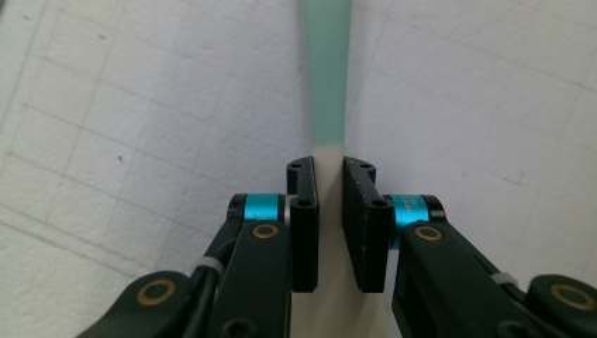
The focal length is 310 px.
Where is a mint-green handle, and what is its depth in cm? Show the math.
Position in the image: (321, 45)
Edges: (309, 73), (345, 73)
Apparent size = 345 - 309 = 36 px
True size: about 1.3 cm
Distance from the camera = focal length * true size / apparent size = 310 * 1.3 / 36 = 11.2 cm
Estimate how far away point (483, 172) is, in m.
0.107
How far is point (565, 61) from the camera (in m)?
0.106
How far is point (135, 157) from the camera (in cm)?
11.5
